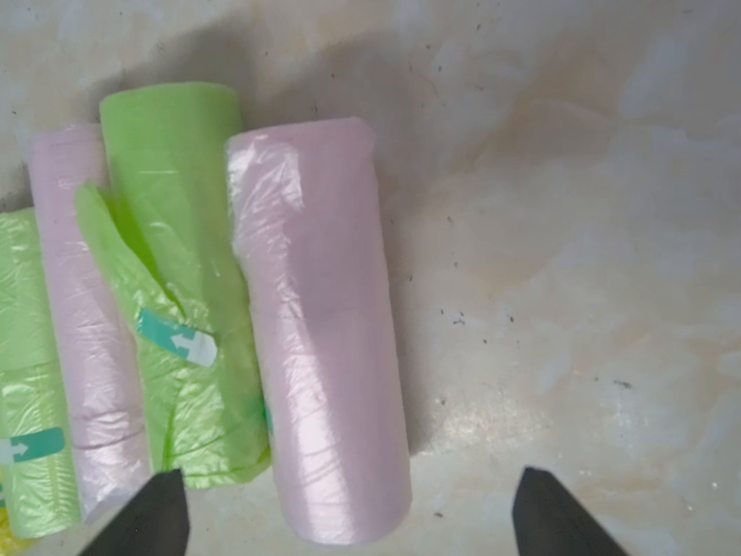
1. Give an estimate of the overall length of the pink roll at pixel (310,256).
12.6 centimeters
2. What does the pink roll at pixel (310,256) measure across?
4.5 centimeters
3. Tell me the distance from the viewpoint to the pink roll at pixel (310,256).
14.3 centimeters
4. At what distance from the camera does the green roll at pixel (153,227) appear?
15.7 centimeters
